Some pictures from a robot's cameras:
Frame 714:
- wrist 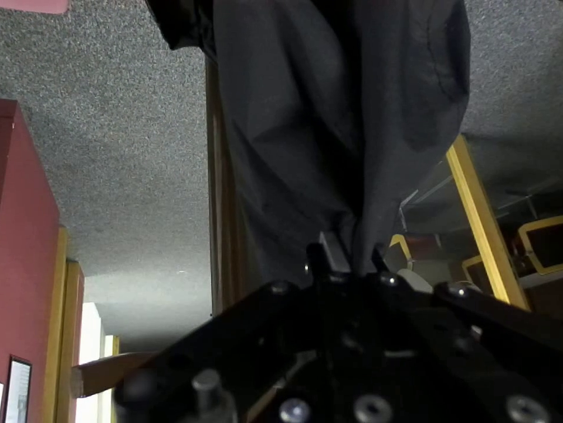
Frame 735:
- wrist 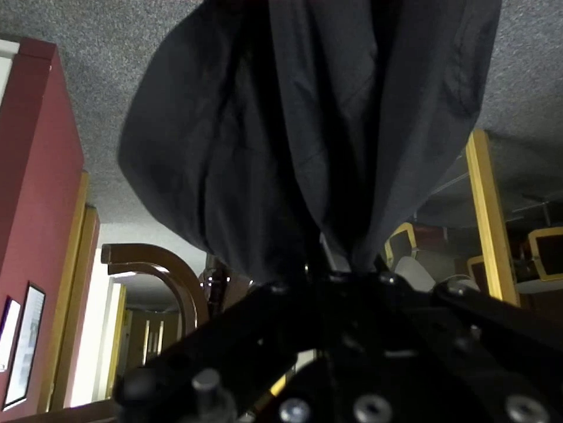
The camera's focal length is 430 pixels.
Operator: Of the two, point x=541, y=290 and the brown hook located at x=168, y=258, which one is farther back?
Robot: Point x=541, y=290
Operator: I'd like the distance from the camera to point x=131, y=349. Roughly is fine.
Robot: 7.2 meters
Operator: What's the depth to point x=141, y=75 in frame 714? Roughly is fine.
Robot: 2.0 meters
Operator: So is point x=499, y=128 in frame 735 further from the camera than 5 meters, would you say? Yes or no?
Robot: No
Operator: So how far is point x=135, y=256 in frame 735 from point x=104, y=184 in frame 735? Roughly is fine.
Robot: 3.8 meters
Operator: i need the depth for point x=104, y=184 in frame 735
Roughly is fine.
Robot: 3.8 meters
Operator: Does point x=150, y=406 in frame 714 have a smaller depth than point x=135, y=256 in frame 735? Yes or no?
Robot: Yes
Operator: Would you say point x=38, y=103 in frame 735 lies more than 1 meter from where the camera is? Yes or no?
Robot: Yes
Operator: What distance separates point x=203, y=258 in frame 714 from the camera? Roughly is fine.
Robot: 4.5 meters
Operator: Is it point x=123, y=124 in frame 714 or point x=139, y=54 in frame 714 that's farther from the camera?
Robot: Point x=123, y=124 in frame 714
